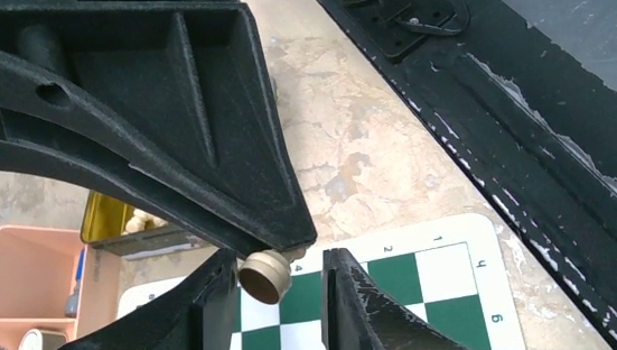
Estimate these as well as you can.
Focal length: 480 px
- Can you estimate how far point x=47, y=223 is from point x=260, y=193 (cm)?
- 48.6 cm
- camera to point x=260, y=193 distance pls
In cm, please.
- 14.2 cm
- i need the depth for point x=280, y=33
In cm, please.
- 50.8 cm
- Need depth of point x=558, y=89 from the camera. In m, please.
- 0.348 m
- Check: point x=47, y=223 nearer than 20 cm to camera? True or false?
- false
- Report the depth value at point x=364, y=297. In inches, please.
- 4.0 in
